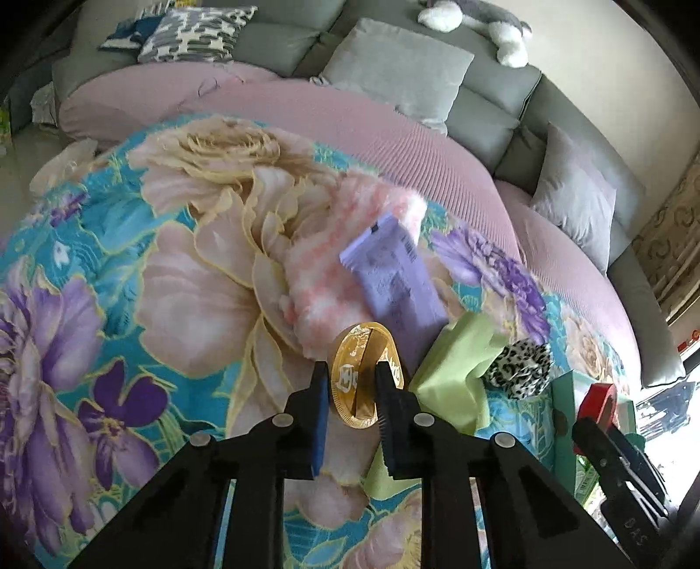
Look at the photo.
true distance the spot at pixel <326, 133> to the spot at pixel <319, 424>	0.415 m
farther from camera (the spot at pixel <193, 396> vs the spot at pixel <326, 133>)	the spot at pixel <326, 133>
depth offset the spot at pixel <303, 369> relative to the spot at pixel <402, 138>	-0.292 m
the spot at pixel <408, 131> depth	0.491 m
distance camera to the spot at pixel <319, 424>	0.078 m
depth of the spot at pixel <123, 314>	0.124 m
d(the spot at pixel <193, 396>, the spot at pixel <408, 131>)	0.601 m
